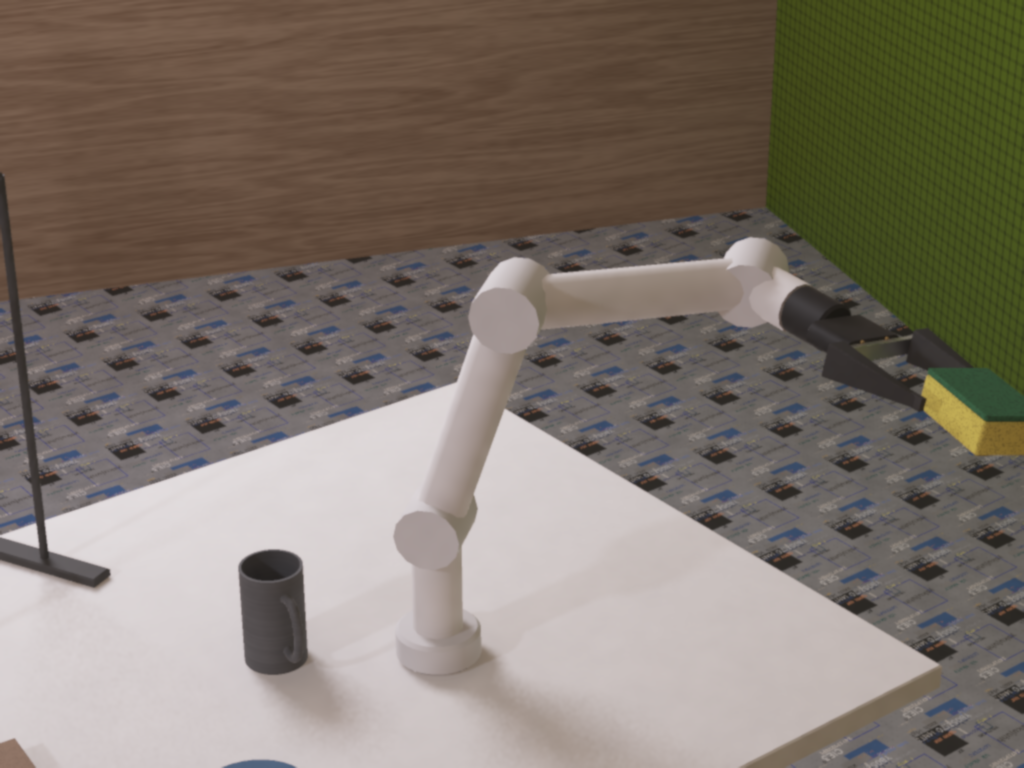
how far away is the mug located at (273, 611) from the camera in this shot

2.10 m.

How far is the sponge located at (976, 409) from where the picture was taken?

1.83 m.

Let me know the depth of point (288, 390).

4.85 m.

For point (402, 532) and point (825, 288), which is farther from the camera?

Point (825, 288).

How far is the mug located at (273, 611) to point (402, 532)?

0.16 m.

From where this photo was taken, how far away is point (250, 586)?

2.09 m.

